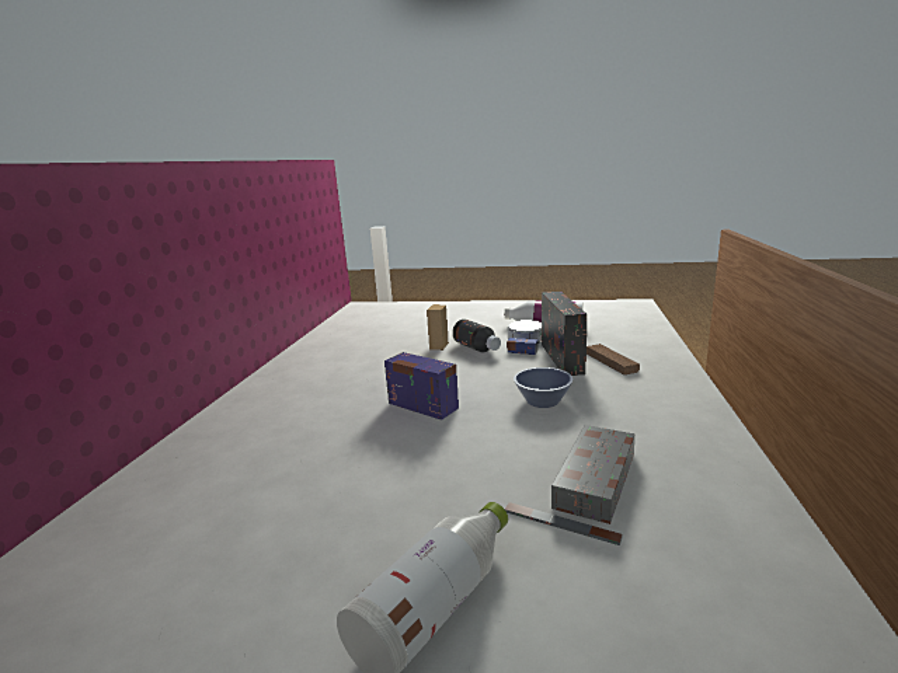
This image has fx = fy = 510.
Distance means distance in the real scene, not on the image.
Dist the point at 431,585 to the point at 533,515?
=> around 0.20 meters
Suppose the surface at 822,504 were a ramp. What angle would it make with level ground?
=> around 90 degrees
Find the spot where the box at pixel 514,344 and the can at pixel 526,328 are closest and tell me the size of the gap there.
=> around 0.03 meters
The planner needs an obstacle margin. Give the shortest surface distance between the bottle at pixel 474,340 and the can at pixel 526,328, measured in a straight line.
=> around 0.05 meters
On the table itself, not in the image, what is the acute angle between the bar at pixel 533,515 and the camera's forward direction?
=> around 60 degrees
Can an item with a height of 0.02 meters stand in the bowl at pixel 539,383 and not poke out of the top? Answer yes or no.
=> yes
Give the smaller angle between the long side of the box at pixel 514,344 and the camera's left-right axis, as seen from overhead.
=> around 22 degrees
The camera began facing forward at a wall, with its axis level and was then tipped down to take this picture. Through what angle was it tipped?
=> around 19 degrees
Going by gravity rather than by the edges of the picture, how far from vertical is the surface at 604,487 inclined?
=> around 90 degrees
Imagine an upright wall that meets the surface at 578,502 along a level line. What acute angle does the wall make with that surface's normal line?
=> around 90 degrees
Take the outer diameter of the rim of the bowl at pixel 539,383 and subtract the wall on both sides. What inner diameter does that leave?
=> around 0.09 meters
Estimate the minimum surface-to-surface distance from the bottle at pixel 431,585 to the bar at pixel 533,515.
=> around 0.05 meters
